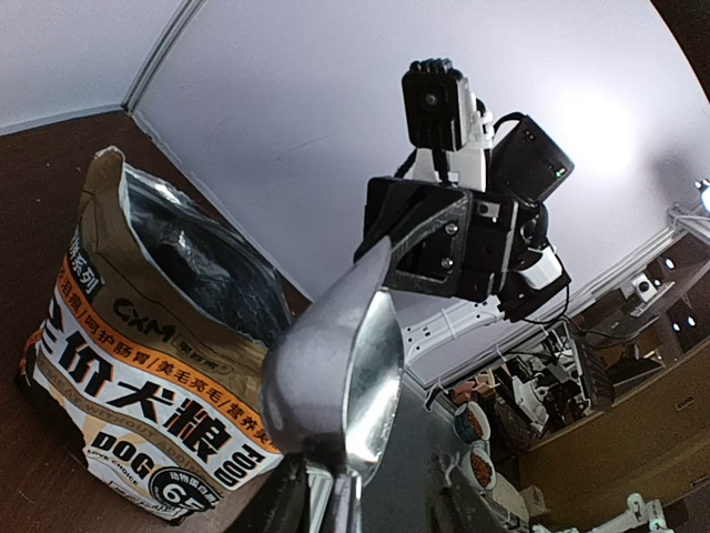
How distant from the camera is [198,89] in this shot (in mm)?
676

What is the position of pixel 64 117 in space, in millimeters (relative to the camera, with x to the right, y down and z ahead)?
(-578, -310, 514)

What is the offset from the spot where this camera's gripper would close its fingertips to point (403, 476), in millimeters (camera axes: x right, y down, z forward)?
(73, 328, 554)

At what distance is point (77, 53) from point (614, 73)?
3.192 ft

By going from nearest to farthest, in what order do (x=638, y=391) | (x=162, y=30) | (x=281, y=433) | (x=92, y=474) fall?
(x=281, y=433), (x=92, y=474), (x=162, y=30), (x=638, y=391)

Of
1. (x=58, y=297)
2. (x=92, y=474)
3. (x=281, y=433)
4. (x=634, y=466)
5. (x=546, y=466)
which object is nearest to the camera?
(x=281, y=433)

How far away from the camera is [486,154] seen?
0.23 meters

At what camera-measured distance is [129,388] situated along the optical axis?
0.667 feet

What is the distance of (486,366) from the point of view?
0.82m

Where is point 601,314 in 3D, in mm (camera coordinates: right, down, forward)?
(513, 80, 696)

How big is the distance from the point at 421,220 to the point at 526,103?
55.6 centimetres

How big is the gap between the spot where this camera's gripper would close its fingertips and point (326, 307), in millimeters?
49

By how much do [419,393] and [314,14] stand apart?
2.806 ft

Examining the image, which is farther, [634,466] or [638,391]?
[638,391]

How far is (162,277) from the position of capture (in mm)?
170

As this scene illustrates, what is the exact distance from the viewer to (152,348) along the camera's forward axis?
0.20 metres

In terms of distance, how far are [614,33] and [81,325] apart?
0.85 metres

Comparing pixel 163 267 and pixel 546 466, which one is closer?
pixel 163 267

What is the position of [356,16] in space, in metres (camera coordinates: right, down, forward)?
(-0.015, -0.478, 0.569)

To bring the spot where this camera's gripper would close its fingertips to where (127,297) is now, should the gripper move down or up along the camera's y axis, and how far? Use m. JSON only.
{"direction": "up", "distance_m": 0.043}

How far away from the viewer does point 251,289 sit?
0.24 m

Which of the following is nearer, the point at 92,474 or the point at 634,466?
the point at 92,474

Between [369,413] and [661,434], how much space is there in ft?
9.37

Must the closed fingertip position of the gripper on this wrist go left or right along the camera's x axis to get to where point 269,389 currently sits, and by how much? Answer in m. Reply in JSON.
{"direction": "left", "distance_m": 0.028}

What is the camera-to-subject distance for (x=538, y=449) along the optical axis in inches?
100.26

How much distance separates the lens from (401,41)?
0.58 m

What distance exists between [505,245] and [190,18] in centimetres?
79.4
